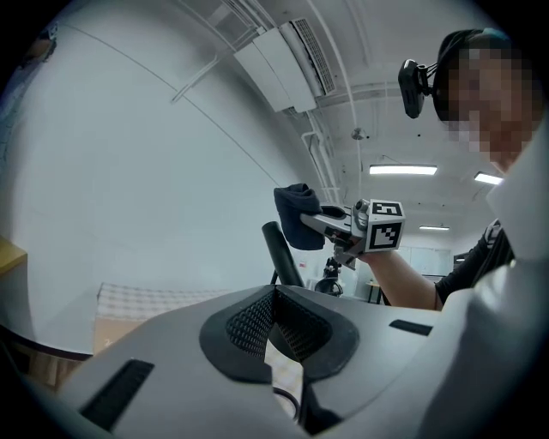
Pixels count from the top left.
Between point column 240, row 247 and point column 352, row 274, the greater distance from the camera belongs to point column 352, row 274.
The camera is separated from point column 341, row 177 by 3424 millimeters.
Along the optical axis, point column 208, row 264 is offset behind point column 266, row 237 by 712 millimeters.
